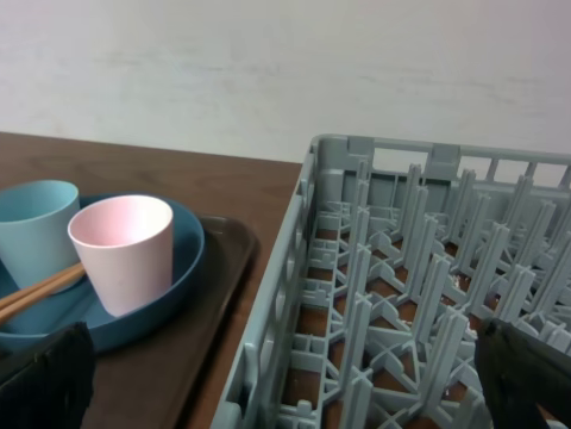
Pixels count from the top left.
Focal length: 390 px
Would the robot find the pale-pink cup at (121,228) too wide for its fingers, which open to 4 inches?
No.

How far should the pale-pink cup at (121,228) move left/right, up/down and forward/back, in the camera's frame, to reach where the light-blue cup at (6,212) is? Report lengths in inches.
3.9 left, then 0.5 up, then 0.0 forward

